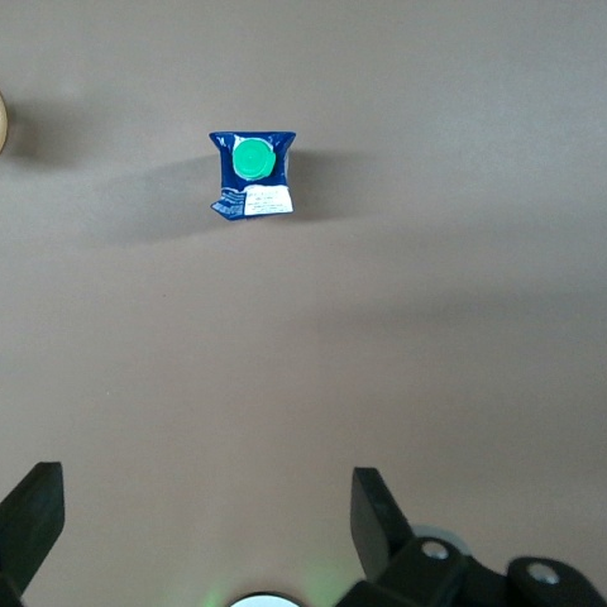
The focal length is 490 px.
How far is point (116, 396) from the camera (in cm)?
65.5
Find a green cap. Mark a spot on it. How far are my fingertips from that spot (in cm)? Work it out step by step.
Where the fingertips would meet: at (208, 494), depth: about 16.4 cm
Green cap: at (253, 157), depth: about 39.0 cm
Ahead = object depth - fingertip depth = 39.0 - 16.4 = 22.6 cm
Right of the fingertips: about 2.2 cm
Down from the fingertips: about -18.3 cm
Total distance = sqrt(ahead^2 + right^2 + down^2) = sqrt(22.6^2 + 2.2^2 + (-18.3)^2) = 29.2 cm
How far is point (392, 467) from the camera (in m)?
0.660
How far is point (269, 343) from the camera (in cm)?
63.0
